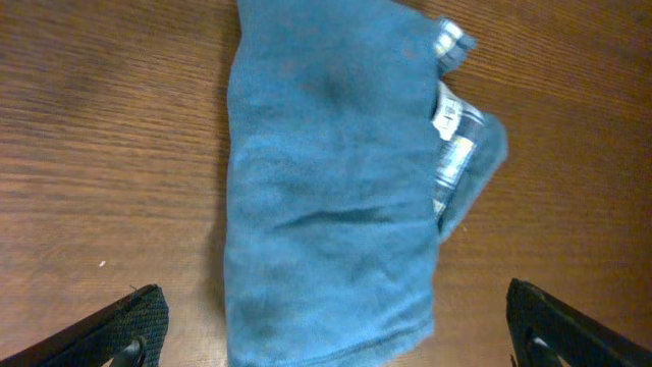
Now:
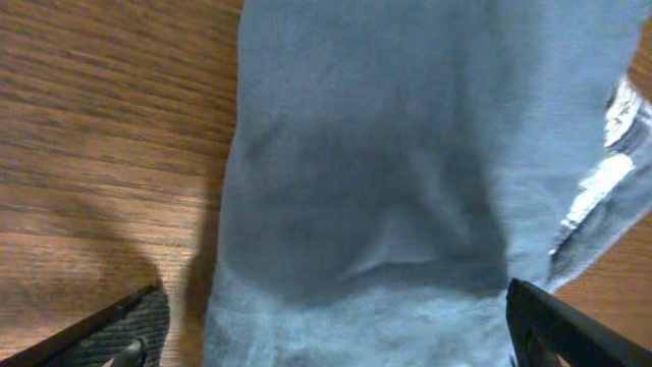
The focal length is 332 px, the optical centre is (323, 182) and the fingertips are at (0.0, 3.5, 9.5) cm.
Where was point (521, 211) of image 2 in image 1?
[397, 176]
